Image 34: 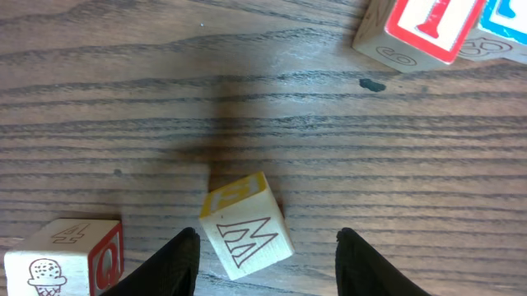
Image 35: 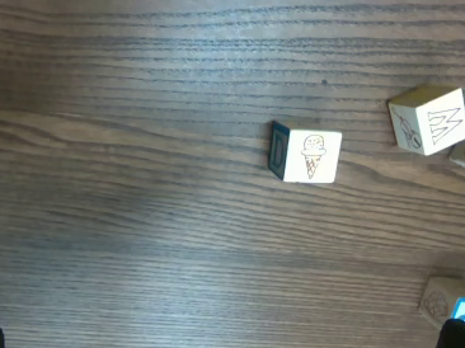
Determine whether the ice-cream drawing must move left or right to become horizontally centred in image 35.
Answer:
left
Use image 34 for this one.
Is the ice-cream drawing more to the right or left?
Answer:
left
